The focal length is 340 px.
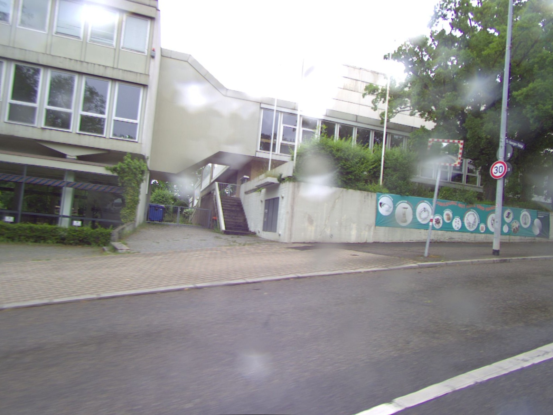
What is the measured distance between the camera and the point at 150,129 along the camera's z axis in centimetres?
2048

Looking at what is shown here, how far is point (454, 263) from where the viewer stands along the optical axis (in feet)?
32.8

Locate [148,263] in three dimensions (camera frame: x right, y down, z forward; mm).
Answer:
(-2994, 1257, 7794)

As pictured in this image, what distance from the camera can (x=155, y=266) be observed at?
7.48m

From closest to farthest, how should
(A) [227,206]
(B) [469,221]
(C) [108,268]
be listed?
1. (C) [108,268]
2. (B) [469,221]
3. (A) [227,206]

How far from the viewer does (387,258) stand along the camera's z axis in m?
9.67

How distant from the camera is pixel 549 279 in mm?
8252

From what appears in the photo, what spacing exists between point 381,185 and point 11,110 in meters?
17.9

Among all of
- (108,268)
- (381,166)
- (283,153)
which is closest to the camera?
(108,268)

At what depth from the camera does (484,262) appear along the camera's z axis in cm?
1032

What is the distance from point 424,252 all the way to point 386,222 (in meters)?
5.03

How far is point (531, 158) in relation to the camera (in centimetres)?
2119

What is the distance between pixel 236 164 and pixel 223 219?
9.80m

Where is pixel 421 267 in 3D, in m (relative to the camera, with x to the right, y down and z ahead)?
(3.72, 1.49, 9.00)

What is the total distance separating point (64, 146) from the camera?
15703 mm

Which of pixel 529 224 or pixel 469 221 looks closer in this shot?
pixel 469 221

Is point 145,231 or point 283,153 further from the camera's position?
point 283,153

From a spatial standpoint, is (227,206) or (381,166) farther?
(227,206)

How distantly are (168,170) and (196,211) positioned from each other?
10738 mm

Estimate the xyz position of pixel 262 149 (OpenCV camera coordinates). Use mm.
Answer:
(-1012, -3940, 24025)

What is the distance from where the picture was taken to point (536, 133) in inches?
706

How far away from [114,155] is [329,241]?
11.7 m

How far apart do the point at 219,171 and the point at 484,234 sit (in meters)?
22.6
